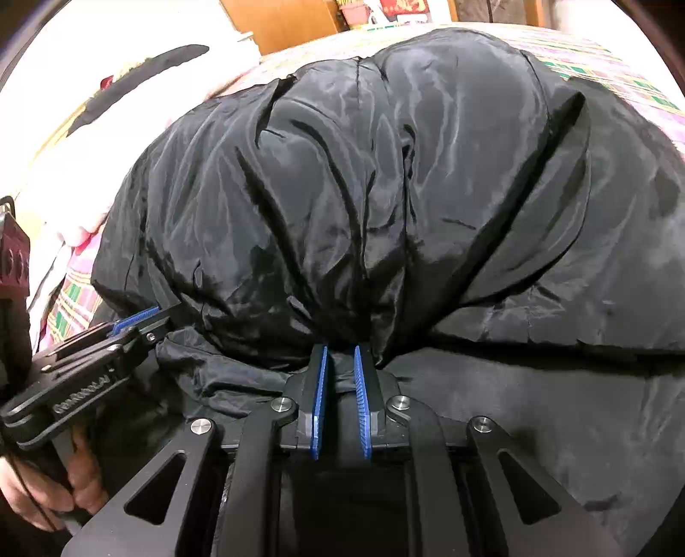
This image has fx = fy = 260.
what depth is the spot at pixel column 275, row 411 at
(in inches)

About 2.9 inches.

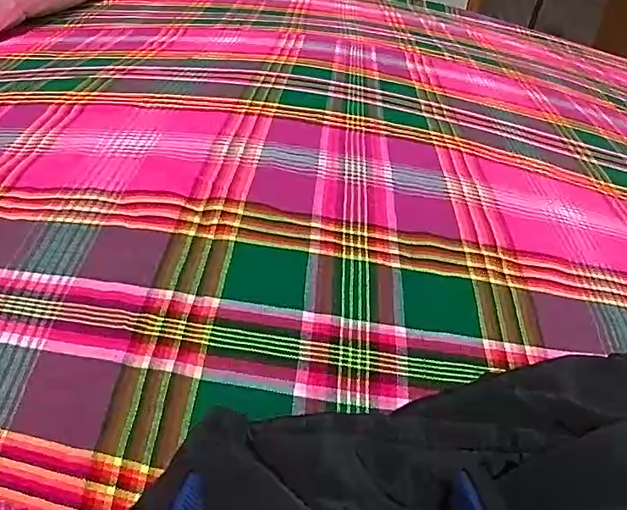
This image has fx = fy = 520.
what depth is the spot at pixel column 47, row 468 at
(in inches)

About 5.4 inches.

